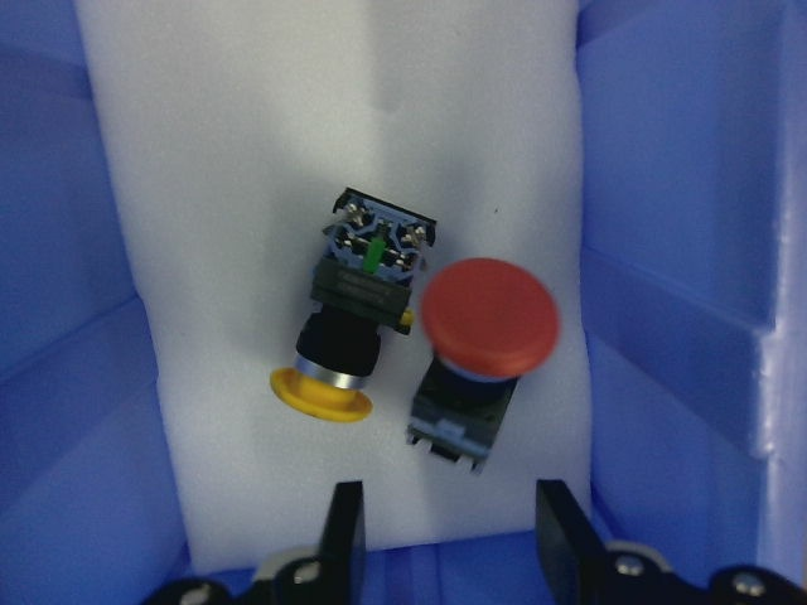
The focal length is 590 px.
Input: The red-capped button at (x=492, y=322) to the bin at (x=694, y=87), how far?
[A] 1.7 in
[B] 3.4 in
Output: B
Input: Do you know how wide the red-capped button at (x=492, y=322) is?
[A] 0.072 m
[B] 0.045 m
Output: B
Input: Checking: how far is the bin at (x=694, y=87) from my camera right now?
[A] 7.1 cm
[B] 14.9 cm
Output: B
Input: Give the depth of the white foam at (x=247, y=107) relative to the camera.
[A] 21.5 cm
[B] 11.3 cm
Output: A
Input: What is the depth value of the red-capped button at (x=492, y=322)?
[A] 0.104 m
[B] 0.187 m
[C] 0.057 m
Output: B
